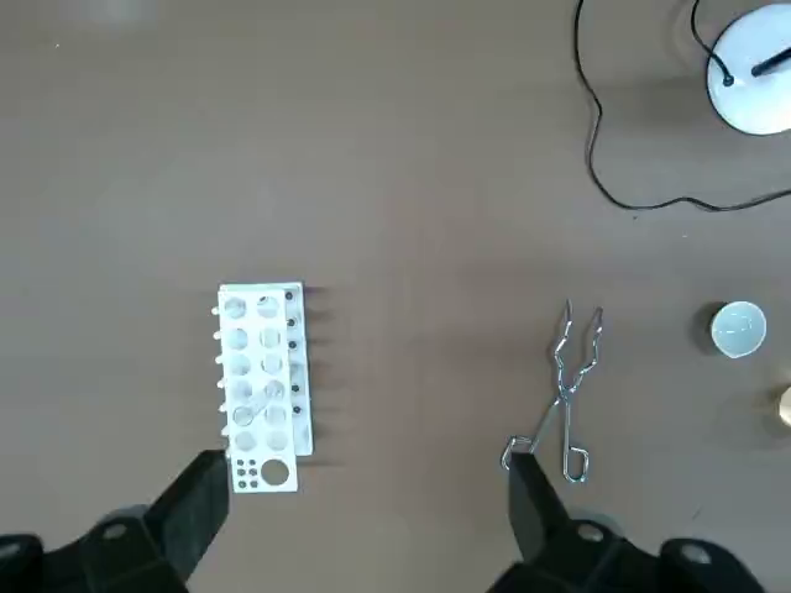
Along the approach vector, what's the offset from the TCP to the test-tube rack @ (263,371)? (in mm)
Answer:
340 millimeters
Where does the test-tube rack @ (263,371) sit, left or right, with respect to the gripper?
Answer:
left
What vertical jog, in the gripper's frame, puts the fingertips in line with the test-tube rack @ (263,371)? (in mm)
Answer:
down by 65 millimeters
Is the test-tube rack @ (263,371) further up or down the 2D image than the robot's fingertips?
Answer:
up
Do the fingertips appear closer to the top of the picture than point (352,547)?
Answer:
yes
